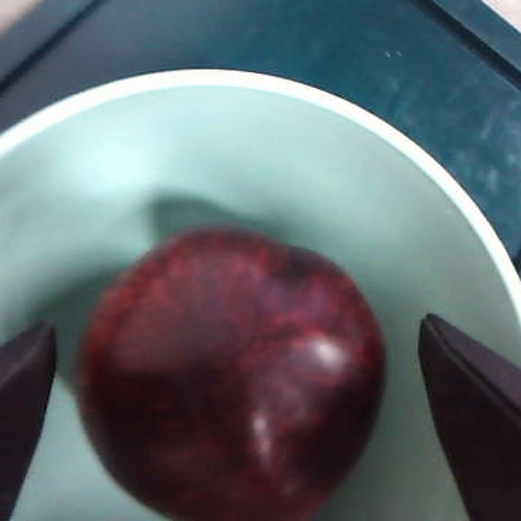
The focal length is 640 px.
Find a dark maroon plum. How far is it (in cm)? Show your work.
Location: (230, 373)
Endpoints: (79, 375), (382, 375)
Apparent size = 382 - 79 = 303 px
True size ≈ 5.6 cm
Depth = focal length · true size / apparent size = 640 · 5.6 / 303 = 11.8 cm
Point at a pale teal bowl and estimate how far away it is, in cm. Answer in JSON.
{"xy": [30, 222], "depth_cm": 13.8}
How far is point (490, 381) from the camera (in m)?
0.094
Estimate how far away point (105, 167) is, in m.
0.143
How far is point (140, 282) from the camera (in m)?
0.122
